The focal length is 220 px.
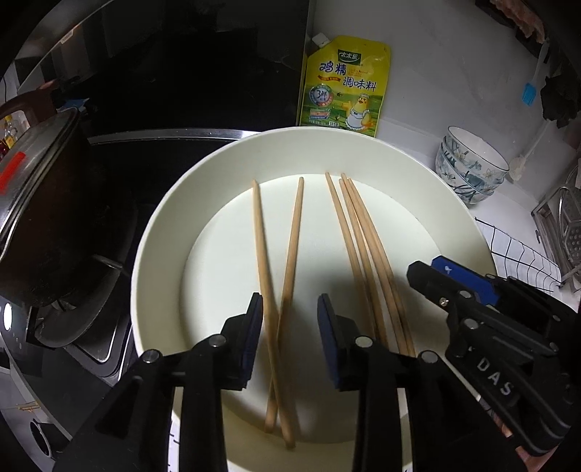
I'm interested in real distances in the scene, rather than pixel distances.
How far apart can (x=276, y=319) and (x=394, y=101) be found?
1.209 ft

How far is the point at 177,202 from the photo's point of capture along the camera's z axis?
15.5 cm

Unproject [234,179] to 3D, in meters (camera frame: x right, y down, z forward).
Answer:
(-0.054, -0.061, 0.202)

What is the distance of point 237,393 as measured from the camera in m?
0.13

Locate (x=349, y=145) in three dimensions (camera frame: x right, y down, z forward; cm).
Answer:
(6.2, -10.3, 21.1)

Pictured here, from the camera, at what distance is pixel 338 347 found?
0.08 m

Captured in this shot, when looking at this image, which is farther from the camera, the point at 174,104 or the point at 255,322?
the point at 174,104

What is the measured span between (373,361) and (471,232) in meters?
0.18

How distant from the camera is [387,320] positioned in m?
0.17

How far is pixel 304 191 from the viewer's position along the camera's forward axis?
0.23m

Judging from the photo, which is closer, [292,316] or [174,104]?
[292,316]

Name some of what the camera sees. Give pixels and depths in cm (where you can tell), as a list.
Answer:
- wide white plate (156, 239): 13.8 cm
- dark pot (39, 203)

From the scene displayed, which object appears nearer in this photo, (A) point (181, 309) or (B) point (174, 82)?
(A) point (181, 309)

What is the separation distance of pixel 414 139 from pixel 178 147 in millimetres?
406

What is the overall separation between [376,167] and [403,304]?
14.5 cm

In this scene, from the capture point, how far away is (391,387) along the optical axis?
0.177ft

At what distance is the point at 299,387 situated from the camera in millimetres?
140

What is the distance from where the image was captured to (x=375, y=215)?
0.733 ft
